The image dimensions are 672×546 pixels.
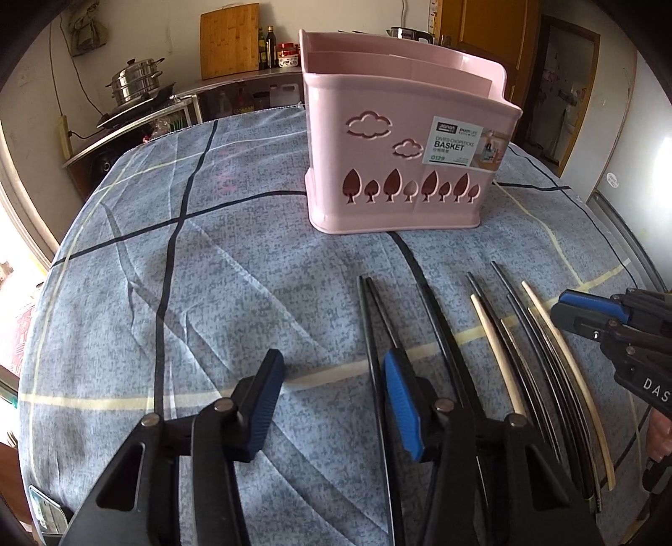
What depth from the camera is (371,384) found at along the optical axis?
115mm

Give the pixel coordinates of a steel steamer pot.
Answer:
[134,80]

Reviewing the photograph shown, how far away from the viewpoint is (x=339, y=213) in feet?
0.56

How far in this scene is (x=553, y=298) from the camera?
0.14m

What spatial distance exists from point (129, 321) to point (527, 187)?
426 millimetres

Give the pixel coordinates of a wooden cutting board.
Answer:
[229, 39]

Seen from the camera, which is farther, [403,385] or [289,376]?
[289,376]

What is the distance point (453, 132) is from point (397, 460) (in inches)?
7.05

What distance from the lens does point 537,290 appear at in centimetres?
14.9

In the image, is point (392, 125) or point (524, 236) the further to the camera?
point (524, 236)

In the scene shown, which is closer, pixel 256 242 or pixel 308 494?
pixel 308 494

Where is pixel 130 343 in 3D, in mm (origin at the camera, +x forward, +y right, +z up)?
(121, -124, -34)

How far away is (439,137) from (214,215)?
0.568 ft

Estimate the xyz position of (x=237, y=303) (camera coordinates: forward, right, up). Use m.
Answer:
(0.140, -0.054, -0.008)

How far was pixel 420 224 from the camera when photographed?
182 mm

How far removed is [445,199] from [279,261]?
127 millimetres

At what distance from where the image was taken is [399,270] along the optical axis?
0.16m

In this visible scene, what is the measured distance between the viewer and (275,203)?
0.19 meters

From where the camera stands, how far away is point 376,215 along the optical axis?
0.575ft

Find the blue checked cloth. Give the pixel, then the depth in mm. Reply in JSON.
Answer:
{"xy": [210, 273], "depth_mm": 153}
